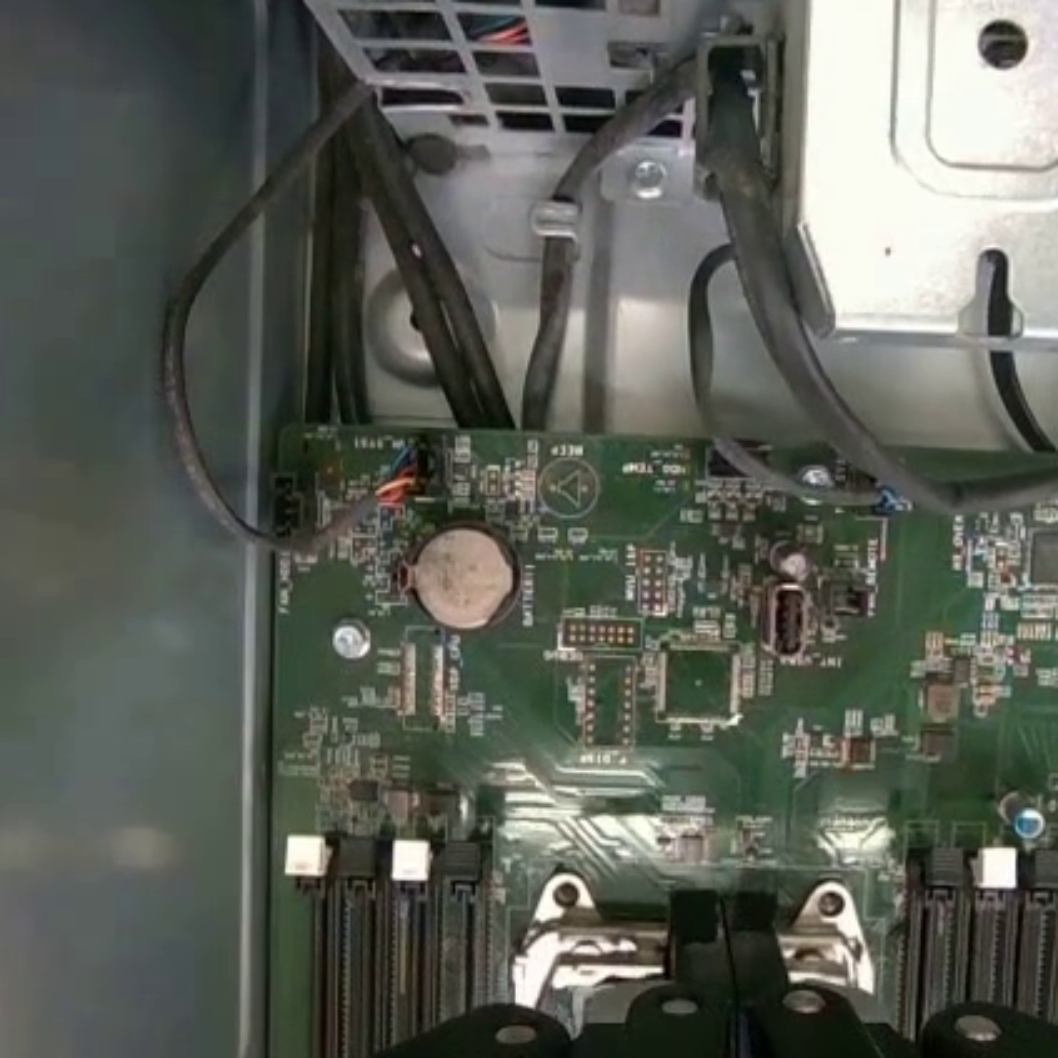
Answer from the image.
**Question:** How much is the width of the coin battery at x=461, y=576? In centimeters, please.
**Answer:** Probably around 2.1 centimeters.

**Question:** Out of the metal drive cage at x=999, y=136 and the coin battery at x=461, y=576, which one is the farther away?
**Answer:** The coin battery is further away.

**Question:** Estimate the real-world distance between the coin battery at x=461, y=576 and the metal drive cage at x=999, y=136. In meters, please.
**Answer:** It comes to 0.127 meters.

